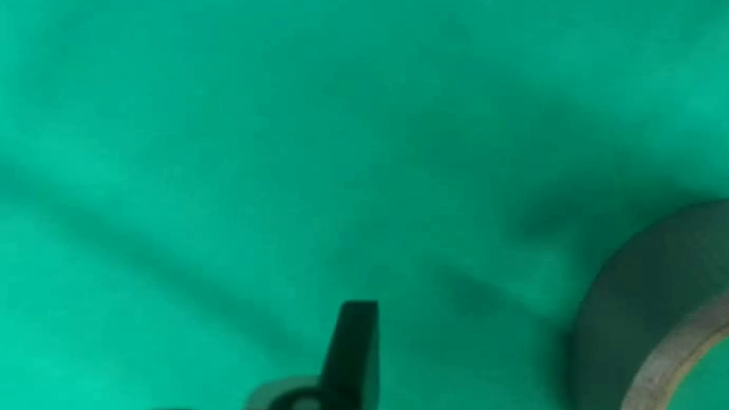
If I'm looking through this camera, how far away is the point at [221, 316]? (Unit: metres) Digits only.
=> 0.230
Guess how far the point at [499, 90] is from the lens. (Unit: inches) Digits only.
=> 8.0
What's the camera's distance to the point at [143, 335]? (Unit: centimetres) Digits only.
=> 23.3
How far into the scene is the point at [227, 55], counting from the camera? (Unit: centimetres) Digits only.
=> 20.5
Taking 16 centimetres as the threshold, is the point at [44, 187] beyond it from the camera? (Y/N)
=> Y
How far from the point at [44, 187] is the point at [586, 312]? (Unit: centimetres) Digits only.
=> 15.4
